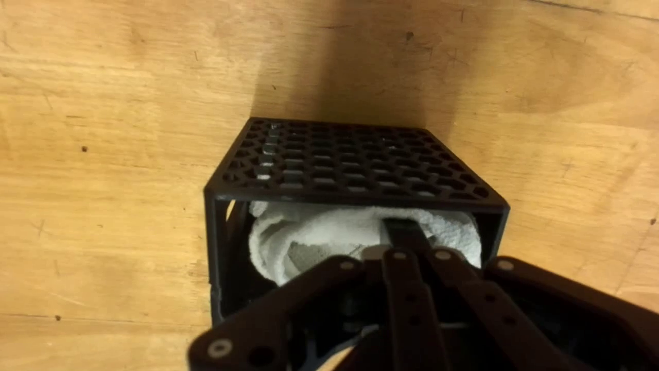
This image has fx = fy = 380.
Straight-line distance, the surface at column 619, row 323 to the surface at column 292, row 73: 23.3 cm.
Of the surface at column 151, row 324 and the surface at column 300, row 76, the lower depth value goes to the surface at column 300, row 76.
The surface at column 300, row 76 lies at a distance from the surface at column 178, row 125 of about 9.8 cm.
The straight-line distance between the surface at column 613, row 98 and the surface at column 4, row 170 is 46.7 cm.
